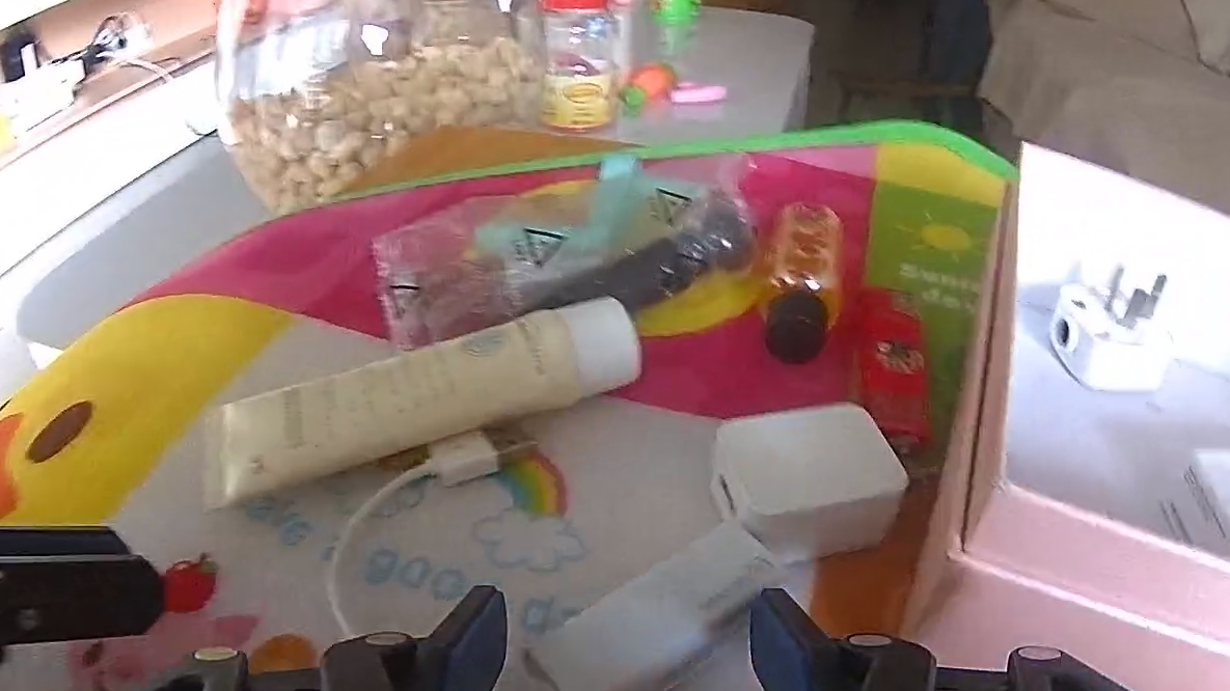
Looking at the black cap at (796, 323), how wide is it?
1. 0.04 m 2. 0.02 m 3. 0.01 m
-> 2. 0.02 m
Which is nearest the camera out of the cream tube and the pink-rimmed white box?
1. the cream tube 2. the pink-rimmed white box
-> 2. the pink-rimmed white box
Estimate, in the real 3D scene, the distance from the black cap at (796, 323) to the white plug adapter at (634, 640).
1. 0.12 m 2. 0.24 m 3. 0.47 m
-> 1. 0.12 m
